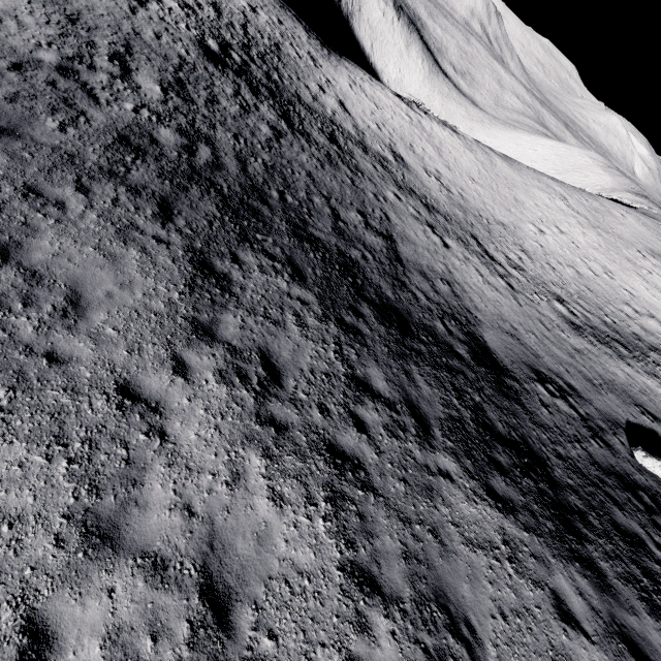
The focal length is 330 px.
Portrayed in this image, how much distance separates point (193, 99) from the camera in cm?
1488

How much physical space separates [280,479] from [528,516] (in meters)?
6.13

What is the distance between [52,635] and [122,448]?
223 cm

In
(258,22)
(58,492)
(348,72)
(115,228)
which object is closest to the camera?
(58,492)

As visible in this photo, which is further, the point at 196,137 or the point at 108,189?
the point at 196,137

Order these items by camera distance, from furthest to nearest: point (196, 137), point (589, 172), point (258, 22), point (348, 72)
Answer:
point (589, 172)
point (348, 72)
point (258, 22)
point (196, 137)

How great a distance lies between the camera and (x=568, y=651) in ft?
19.6

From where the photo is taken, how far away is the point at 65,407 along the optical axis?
211 inches

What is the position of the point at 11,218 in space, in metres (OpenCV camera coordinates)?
(-6.82, -2.40, 7.08)

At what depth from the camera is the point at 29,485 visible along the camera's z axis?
180 inches

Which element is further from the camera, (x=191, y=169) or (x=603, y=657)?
(x=191, y=169)

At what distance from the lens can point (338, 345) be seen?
922cm

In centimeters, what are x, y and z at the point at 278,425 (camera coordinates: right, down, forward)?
(-107, 194, 679)

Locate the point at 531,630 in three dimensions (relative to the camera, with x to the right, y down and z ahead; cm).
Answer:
(364, 544, 600)

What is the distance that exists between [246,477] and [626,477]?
12.2 m

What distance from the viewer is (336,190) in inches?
666

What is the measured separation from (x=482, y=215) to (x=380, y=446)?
25.5m

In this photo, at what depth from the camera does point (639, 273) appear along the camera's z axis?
2945 cm

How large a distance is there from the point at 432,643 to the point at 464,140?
136ft

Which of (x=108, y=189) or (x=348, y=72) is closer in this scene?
(x=108, y=189)

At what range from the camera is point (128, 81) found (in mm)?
13031

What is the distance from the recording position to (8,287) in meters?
6.16

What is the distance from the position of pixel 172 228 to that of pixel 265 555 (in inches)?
326
